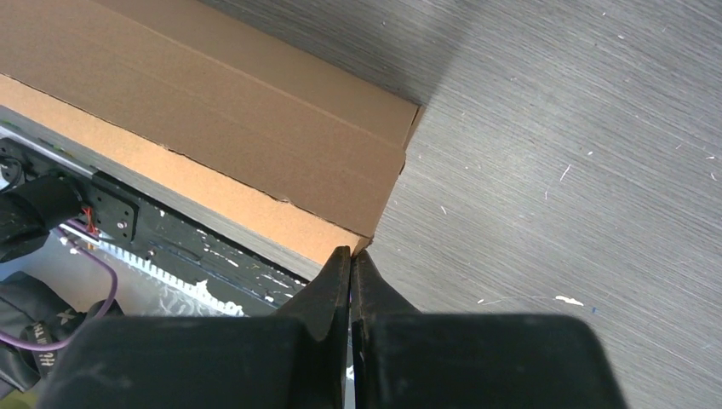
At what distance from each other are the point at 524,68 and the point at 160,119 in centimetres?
27.2

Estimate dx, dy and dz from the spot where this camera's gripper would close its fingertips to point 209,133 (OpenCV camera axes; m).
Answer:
(-0.067, -0.054, 0.027)

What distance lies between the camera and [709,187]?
1.010 ft

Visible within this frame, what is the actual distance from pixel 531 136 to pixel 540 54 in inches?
2.68

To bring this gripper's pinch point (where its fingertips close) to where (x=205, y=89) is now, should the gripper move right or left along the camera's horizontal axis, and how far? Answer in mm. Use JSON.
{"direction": "left", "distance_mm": 73}

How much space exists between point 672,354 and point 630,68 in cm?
31.9

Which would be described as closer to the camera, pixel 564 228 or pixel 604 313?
pixel 564 228

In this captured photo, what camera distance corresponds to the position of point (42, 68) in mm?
179

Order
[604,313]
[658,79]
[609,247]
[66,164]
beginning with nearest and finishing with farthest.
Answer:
1. [658,79]
2. [609,247]
3. [604,313]
4. [66,164]

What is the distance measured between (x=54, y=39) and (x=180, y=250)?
358 millimetres

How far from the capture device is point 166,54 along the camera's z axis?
0.188 m

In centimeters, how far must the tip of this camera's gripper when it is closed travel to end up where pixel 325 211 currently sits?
2.7

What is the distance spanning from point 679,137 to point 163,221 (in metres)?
0.552

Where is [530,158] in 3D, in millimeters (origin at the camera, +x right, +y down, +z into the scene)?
(158, -46, 331)

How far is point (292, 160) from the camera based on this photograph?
0.175m

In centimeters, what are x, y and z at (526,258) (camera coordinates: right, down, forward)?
(17.7, 5.1, 38.2)

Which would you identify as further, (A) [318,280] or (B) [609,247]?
(B) [609,247]

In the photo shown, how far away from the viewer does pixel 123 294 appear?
580mm

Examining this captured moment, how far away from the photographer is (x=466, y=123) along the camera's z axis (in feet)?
1.085

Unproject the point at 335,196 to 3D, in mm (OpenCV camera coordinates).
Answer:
(-10, -6, 169)

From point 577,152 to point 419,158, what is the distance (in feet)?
0.453

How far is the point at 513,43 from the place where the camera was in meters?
0.292

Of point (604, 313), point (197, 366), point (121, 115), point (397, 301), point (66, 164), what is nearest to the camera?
point (197, 366)

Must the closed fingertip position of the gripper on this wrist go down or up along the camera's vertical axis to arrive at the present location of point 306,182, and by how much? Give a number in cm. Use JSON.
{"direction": "up", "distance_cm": 3.0}

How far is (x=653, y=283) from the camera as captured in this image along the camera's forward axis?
1.186 ft

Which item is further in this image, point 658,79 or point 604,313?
point 604,313

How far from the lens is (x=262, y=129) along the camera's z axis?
18.0 cm
